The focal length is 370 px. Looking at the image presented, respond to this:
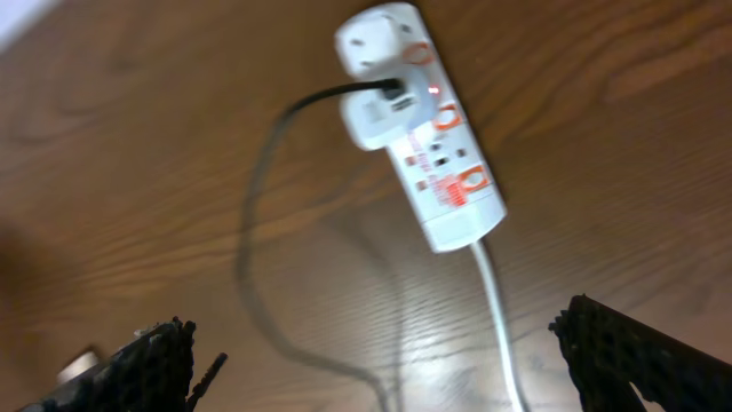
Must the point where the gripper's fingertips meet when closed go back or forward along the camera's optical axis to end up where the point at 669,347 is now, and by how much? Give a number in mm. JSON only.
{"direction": "back", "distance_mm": 31}

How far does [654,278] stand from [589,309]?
28.1cm

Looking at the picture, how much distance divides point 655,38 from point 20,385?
85.4cm

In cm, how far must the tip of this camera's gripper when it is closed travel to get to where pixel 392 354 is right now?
29.7

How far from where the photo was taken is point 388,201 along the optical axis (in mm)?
345

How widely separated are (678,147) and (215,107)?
40.6 cm

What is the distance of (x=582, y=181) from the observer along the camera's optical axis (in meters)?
0.298

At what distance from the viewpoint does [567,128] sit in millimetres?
295

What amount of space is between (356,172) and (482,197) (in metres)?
0.116

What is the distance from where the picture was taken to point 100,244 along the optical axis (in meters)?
0.453

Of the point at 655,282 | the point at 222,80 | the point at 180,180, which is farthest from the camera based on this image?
the point at 180,180

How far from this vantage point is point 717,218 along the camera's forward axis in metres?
0.277

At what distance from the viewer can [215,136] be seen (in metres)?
0.385

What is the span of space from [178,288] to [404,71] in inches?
13.78

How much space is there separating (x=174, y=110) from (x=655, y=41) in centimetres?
43.6

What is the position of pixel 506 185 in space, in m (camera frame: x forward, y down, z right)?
(0.315, -0.015, 0.122)

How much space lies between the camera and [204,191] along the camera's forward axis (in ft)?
1.308

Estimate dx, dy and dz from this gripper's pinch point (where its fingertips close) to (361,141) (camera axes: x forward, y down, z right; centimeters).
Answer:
(19.5, -8.4, 0.0)

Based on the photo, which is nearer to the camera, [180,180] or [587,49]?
[587,49]

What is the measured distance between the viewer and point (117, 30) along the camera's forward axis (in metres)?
0.399

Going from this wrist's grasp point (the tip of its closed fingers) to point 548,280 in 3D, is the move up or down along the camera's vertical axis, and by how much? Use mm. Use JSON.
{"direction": "down", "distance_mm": 31}

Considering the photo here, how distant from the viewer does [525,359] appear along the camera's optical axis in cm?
33.1

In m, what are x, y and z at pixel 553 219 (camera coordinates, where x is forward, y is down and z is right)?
(0.308, 0.012, 0.159)

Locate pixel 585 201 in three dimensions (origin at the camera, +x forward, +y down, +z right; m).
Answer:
(0.300, -0.002, 0.181)

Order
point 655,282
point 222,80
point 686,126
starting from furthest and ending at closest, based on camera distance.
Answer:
1. point 222,80
2. point 655,282
3. point 686,126

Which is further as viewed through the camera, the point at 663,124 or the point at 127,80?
the point at 127,80
